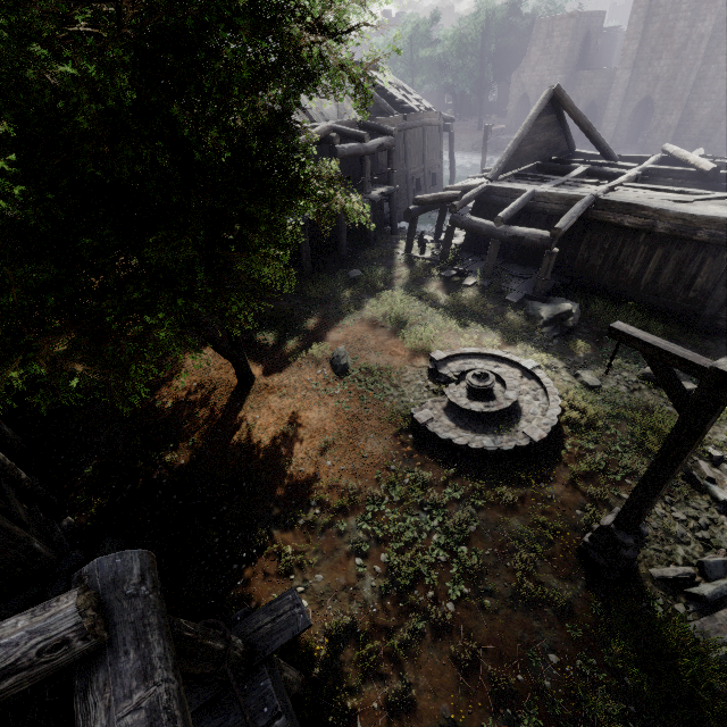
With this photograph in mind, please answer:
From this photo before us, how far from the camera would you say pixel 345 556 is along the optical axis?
742cm

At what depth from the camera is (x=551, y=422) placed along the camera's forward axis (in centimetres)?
912

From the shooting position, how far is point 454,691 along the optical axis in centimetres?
575

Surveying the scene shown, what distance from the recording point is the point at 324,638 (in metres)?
6.35

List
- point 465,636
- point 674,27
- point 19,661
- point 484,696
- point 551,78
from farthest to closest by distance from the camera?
point 551,78
point 674,27
point 465,636
point 484,696
point 19,661

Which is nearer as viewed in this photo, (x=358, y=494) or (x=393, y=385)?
(x=358, y=494)

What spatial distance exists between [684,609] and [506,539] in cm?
301

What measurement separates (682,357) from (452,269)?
11746mm

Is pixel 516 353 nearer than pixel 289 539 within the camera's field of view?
No

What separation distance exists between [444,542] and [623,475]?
4.58m

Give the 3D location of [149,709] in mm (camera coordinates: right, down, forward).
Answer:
(-1285, 2076, 2182)

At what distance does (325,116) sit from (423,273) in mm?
10470

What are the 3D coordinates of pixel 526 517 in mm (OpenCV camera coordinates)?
(3519, 3323, 7848)

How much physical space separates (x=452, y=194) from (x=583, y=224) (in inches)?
205

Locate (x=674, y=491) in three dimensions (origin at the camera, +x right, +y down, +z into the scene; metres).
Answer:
(6.97, 2.87, 8.16)

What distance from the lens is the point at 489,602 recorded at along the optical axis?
261 inches

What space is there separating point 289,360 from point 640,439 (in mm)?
10337

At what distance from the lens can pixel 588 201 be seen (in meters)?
13.3

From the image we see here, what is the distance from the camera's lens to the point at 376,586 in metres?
6.95

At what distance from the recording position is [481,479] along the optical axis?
860 centimetres

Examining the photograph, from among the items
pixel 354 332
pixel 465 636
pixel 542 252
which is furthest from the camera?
pixel 542 252

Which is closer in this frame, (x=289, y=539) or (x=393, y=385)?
(x=289, y=539)

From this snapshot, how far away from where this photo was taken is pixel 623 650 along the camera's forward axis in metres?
6.03
